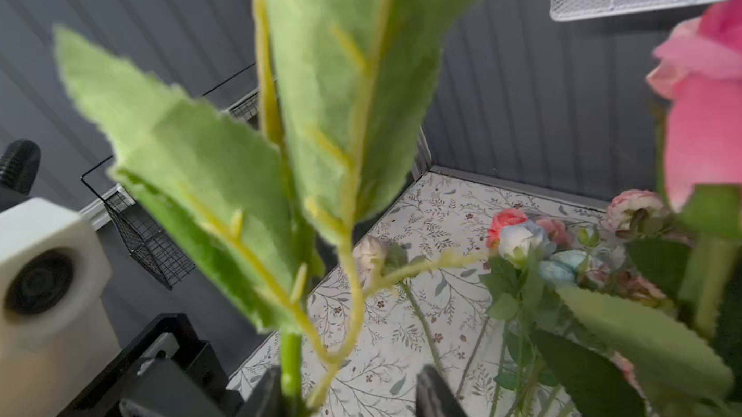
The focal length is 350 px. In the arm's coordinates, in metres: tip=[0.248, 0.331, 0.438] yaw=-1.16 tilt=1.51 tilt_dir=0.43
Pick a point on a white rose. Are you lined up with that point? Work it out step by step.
White rose: pixel (289, 368)
Where the gripper would land if lowered vertically: below the image
Offset right in the image ≈ -0.004 m
Offset up in the image ≈ -0.008 m (measured in the arm's xy plane; from this camera angle, the point appears above the landing spot)
Image right, in the arm's axes = (cos(yaw), sin(yaw)) = (cos(-1.16), sin(-1.16)) = (0.399, -0.917)
Image up, in the arm's axes = (-sin(yaw), cos(yaw)) = (0.917, 0.399)
Move = offset right × image right + offset up × image up = -0.004 × (0.399, -0.917) + (-0.008) × (0.917, 0.399) = (-0.009, 0.000) m
Goal = tip + move = (0.248, 0.331) + (-0.009, 0.000) = (0.239, 0.331) m
Distance to move = √((-0.009)² + 0.000²) = 0.009 m
Lined up (within 0.02 m)? 0.009 < 0.02, so yes
